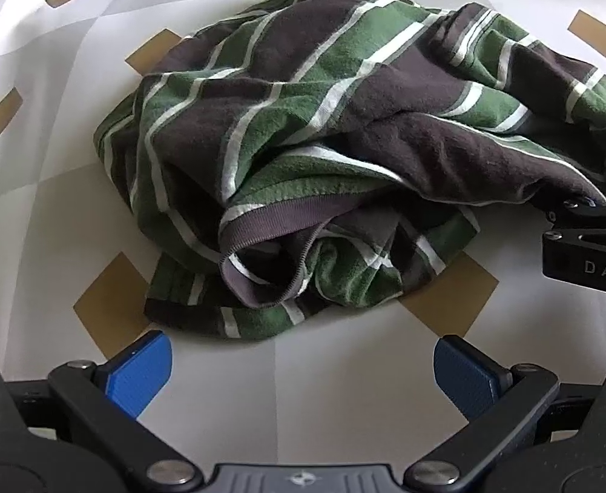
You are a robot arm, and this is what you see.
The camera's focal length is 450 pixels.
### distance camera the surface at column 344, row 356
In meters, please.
0.206 meters.

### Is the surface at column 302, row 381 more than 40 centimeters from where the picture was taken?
No.

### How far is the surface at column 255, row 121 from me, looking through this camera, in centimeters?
16.9 centimeters.

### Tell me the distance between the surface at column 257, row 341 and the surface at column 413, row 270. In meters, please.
0.081 meters.

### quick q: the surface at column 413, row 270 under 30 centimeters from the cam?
Yes.

